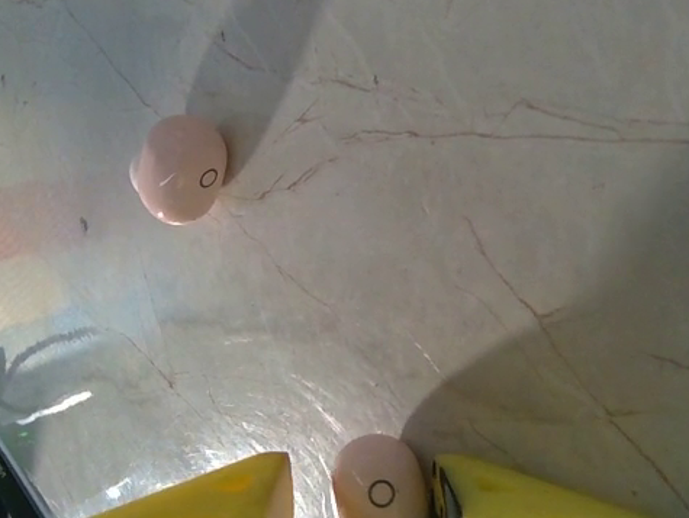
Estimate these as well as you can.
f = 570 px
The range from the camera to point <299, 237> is 10.3 cm.
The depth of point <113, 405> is 18.4 cm.
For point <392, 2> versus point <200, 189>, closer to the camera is point <392, 2>.
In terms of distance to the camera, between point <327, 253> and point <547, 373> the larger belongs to point <327, 253>.
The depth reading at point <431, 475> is 9.3 cm.
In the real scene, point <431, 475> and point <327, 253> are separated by 4.1 cm, point to point.
